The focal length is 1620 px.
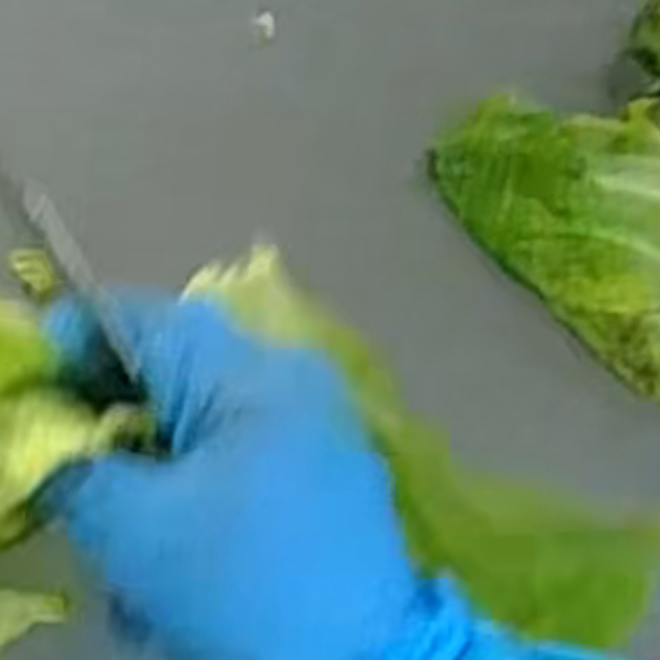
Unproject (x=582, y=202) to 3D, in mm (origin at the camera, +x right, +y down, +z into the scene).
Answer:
(69, -35, 451)

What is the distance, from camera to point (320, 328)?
0.427 metres

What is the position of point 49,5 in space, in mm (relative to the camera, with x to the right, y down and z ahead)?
(-79, -92, 454)

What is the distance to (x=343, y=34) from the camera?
18.22 inches

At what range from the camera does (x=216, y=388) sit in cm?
34.9

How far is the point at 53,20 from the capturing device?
454mm

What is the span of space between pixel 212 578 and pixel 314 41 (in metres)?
0.179

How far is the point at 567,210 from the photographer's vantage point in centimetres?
45.1

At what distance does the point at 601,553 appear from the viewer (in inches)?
16.48

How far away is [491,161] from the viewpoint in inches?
17.85

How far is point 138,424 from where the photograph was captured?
360 millimetres

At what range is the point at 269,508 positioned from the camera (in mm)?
347

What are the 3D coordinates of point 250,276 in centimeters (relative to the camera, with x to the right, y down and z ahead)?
(-2.0, -1.4, 41.1)
